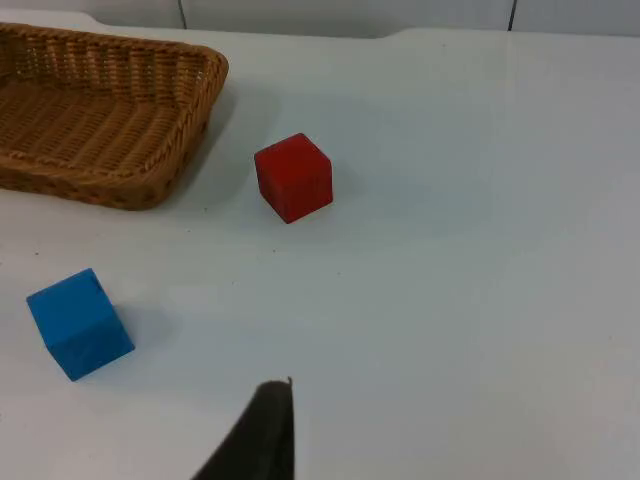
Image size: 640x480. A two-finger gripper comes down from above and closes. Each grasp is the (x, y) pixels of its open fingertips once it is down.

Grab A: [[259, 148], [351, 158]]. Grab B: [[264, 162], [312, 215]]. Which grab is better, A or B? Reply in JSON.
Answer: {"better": "B", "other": "slips"}

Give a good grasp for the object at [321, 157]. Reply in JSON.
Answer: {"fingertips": [[247, 180], [343, 190]]}

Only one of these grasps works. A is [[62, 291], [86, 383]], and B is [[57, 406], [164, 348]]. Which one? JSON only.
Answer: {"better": "A", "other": "misses"}

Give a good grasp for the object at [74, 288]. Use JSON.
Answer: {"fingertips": [[35, 352], [129, 304]]}

